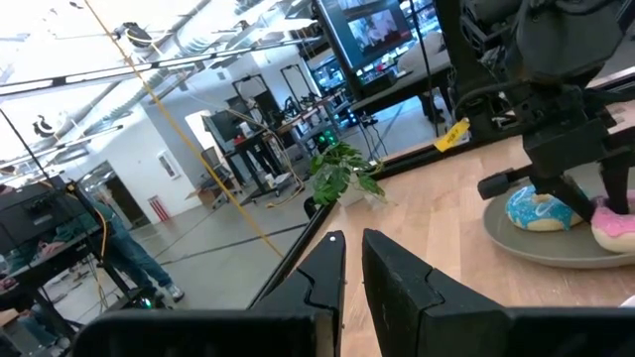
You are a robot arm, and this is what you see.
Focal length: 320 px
In camera coordinates, the spot at pixel (229, 57) has a depth of 492 centimeters.
The z-distance from the camera to the spot at pixel (563, 154) is 28 centimeters.
The straight-line distance between the spot at pixel (229, 57) and the spot at pixel (585, 267) is 530 centimeters.
The range from the camera to the spot at pixel (483, 42) is 32 centimeters.
distance from the spot at pixel (191, 194) to the spot at pixel (179, 284) is roughly 255 centimeters
